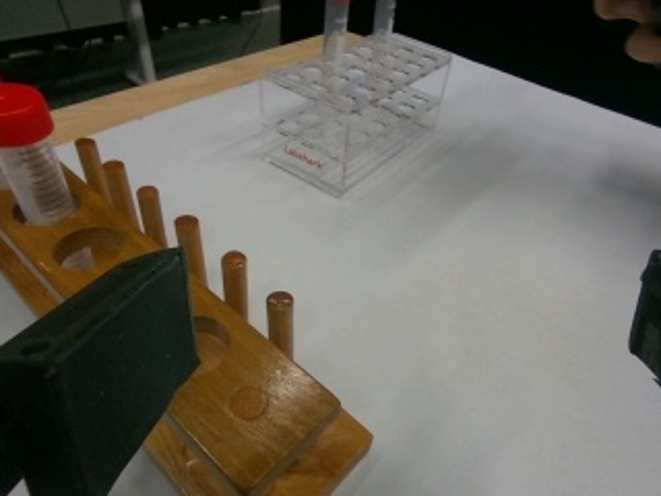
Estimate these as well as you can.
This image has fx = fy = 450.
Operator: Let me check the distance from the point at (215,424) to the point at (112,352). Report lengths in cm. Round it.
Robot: roughly 6 centimeters
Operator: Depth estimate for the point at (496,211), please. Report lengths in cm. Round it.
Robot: 34 centimeters or so.
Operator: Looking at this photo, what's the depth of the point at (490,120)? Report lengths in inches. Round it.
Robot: The camera is 18 inches from the point at (490,120).
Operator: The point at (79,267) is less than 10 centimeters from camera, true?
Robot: Nope.
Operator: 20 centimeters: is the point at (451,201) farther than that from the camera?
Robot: Yep.
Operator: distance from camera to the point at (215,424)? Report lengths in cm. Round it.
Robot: That's 12 centimeters.
